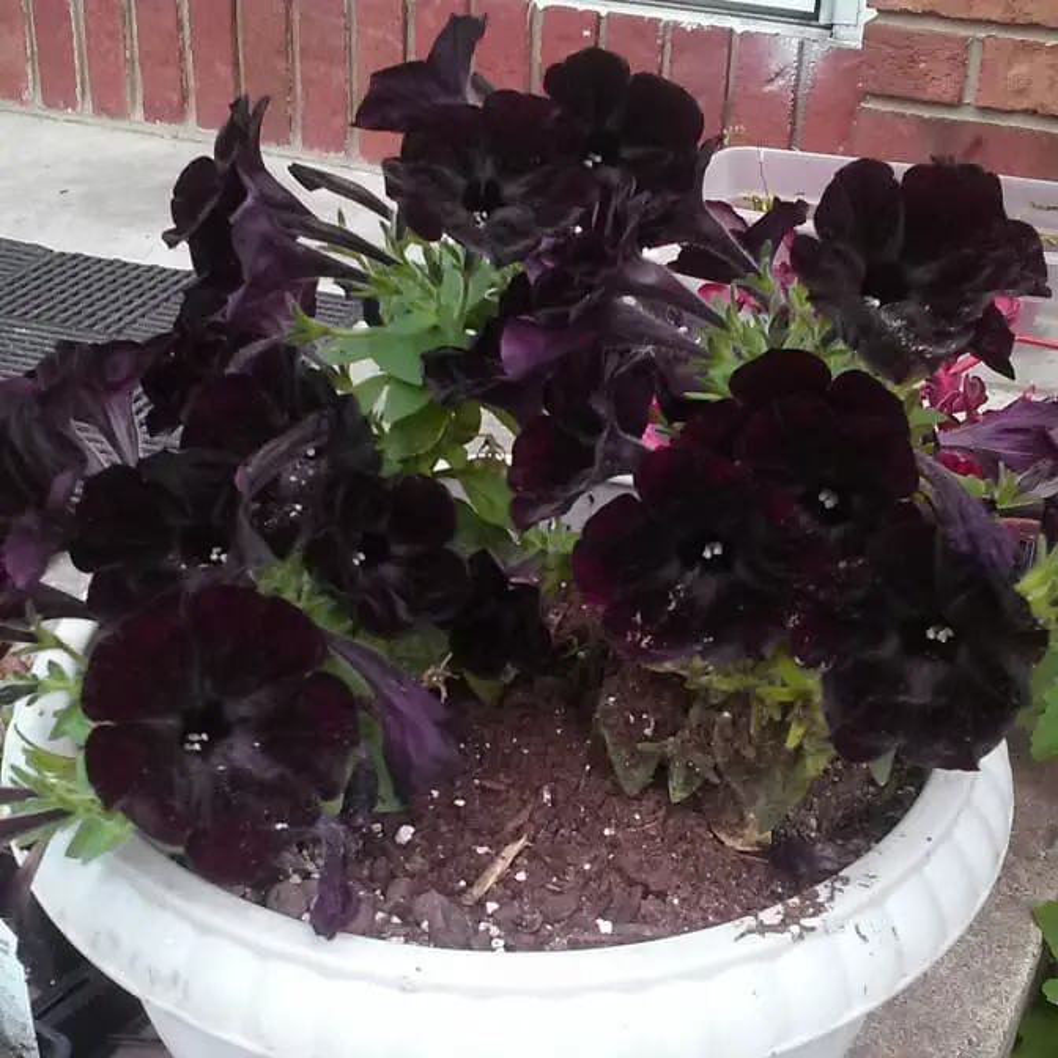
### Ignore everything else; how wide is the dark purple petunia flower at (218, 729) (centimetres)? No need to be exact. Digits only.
7

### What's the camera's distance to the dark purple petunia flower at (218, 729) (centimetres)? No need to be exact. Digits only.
54

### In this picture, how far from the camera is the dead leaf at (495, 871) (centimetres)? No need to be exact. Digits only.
63

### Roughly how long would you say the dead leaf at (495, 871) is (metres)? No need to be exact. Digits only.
0.03

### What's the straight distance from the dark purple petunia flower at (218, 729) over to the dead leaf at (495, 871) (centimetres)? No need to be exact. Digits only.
12

